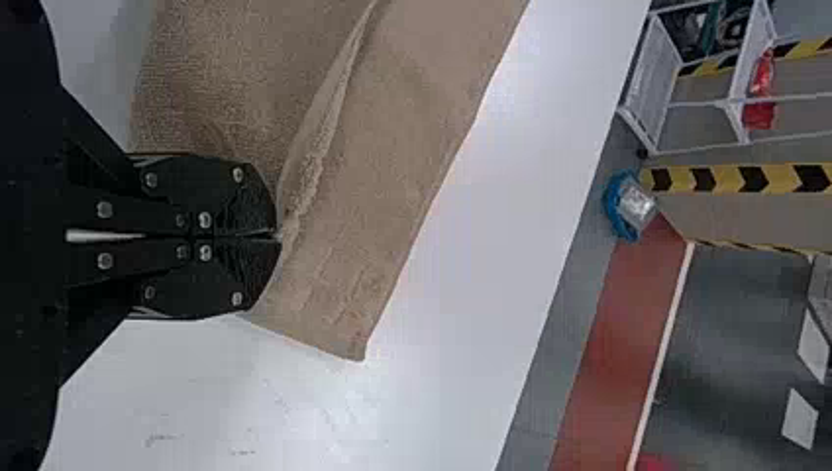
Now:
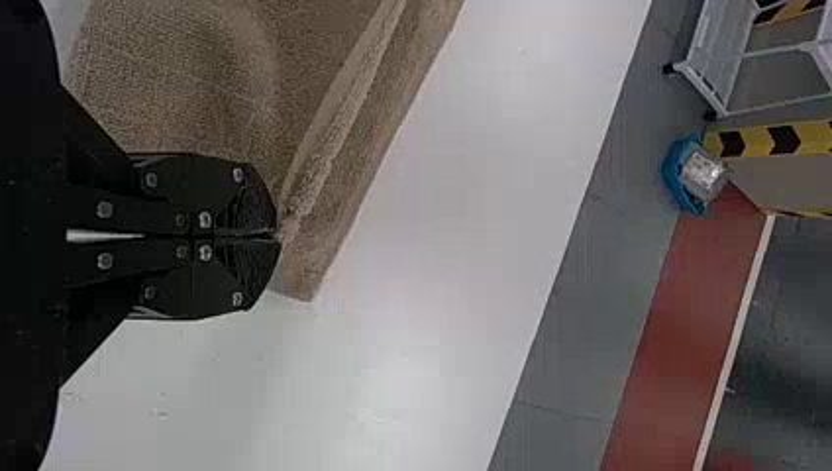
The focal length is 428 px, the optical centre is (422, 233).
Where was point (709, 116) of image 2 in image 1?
[642, 155]
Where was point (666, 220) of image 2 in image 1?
[605, 246]
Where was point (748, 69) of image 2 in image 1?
[674, 117]
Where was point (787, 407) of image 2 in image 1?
[702, 414]
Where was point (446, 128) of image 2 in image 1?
[471, 199]
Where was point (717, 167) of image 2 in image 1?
[649, 201]
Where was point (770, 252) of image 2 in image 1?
[690, 275]
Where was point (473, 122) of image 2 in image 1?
[491, 194]
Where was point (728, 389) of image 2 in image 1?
[655, 401]
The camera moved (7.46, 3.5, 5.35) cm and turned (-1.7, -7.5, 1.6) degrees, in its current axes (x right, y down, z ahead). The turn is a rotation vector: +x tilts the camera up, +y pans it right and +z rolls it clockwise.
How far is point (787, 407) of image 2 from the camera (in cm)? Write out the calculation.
Same point in image 1: (702, 414)
Lens distortion: small
Corrected for the turn = (702, 414) rotated by (1.7, 7.5, -1.6) degrees = (791, 408)
Shift in x = 791 - 787 = 4 px, too small to triangulate
Estimated depth: about 290.5 cm
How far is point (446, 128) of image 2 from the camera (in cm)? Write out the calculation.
Same point in image 1: (471, 199)
Lens distortion: small
Corrected for the turn = (471, 199) rotated by (1.7, 7.5, -1.6) degrees = (528, 183)
Shift in x = 528 - 446 = 82 px
Pixels from centre = 528 - 422 = 106 px
Depth = (focal length * move right - pixels from centre * move ahead) / shift = (428 * 7.46 - 106 * 5.35) / 82 = (3192.88 - 567.1) / 82 = 2625.78 / 82 = 32.0 cm
